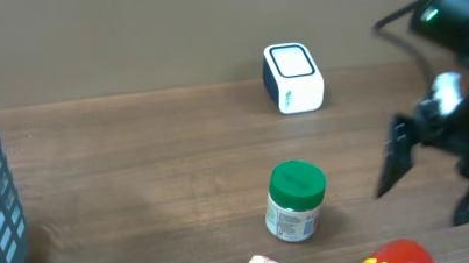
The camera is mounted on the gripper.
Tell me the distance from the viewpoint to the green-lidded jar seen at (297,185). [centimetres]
43.9
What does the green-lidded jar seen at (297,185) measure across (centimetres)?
6.1
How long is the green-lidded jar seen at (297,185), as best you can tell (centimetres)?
10.1
